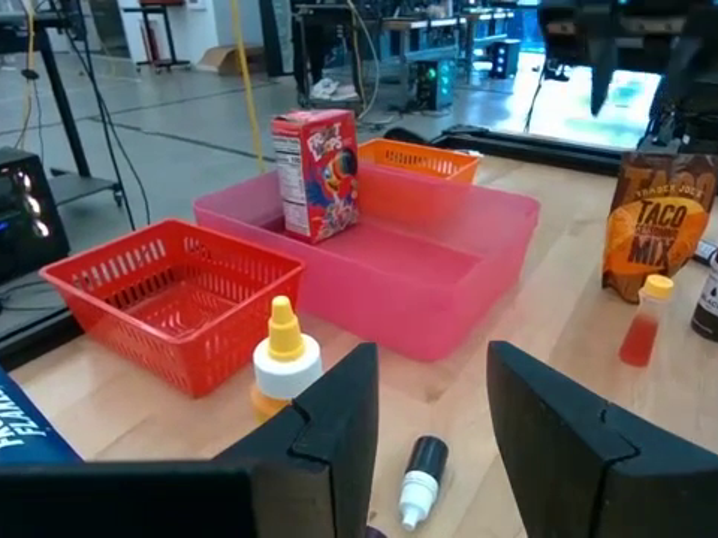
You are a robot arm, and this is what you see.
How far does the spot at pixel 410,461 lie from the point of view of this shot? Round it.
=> Somewhere near 25 centimeters.
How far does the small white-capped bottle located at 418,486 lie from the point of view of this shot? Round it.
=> Somewhere near 23 centimeters.
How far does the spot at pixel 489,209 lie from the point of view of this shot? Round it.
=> Somewhere near 45 centimeters.
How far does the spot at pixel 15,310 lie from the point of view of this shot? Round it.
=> Somewhere near 189 centimeters.
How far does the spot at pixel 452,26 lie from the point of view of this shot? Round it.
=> Somewhere near 495 centimeters.
